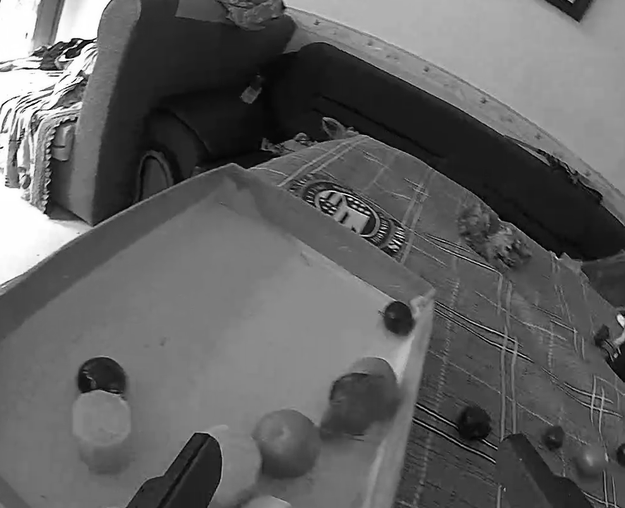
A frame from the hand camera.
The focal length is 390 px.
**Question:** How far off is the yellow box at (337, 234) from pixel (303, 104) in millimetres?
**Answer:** 1405

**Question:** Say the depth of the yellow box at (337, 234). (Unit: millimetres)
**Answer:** 356

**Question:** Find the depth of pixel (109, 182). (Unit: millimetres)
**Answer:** 1315

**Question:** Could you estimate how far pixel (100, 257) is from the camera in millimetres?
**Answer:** 239

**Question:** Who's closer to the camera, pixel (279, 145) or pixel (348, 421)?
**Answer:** pixel (348, 421)

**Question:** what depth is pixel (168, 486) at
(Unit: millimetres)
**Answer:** 76

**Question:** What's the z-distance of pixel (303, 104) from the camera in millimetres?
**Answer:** 1607

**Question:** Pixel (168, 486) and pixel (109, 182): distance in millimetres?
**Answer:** 1479

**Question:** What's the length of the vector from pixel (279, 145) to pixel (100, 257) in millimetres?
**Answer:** 1384

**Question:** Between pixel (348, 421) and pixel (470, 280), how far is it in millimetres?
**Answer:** 323

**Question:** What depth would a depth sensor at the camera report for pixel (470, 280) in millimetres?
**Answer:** 472

